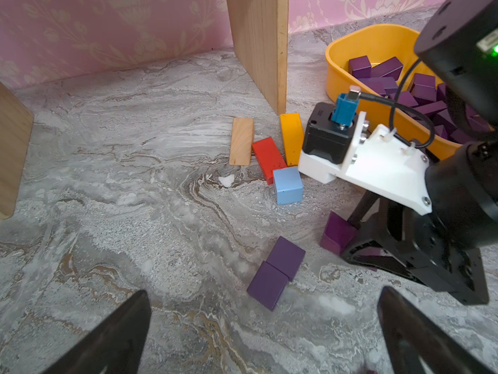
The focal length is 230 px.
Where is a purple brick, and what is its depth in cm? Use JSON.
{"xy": [286, 254], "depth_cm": 23.4}
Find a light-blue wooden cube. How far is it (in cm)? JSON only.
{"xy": [289, 188], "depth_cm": 26.0}
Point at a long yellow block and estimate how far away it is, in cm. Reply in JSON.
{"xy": [291, 123], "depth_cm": 33.8}
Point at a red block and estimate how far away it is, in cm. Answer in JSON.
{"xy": [268, 156], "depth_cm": 30.6}
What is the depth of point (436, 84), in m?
0.35
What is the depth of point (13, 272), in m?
0.25
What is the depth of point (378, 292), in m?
0.22
